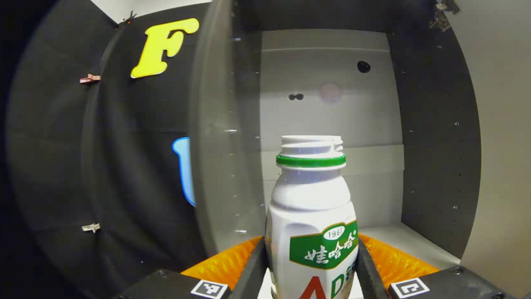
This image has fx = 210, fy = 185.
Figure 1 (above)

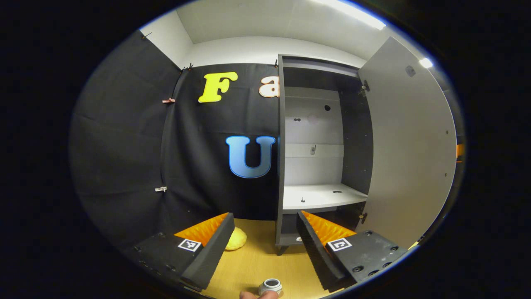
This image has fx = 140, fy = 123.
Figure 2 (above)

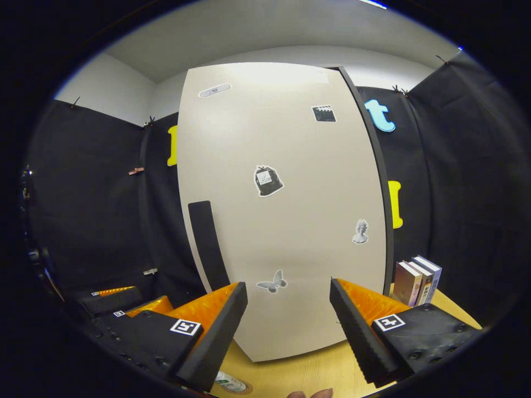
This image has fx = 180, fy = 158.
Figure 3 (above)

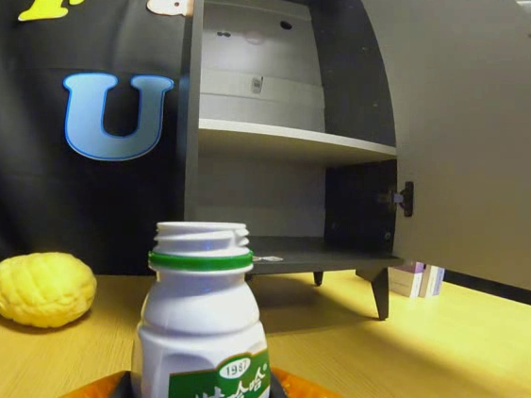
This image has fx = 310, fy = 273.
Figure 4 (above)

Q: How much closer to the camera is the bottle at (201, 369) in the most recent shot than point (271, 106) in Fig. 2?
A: 795 mm.
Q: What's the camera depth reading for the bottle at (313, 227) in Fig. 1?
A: 91 mm.
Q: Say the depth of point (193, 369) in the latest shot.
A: 82 mm.
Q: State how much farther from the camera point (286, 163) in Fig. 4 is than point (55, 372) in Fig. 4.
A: 452 mm.
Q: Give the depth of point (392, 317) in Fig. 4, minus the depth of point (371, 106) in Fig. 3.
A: -169 mm.
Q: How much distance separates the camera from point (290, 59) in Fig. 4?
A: 769 mm.
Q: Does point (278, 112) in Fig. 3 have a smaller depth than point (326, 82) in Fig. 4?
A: Yes.
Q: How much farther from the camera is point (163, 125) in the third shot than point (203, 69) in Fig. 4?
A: 208 mm.
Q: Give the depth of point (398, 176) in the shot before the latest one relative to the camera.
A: 663 mm.
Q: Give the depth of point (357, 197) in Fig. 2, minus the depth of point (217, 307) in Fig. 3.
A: 299 mm.
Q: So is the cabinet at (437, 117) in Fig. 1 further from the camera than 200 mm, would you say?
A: Yes.
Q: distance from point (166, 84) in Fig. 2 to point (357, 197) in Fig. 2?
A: 1436 mm.
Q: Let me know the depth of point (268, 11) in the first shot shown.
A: 382 mm.
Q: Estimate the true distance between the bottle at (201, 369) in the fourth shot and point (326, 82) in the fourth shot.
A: 831 mm.
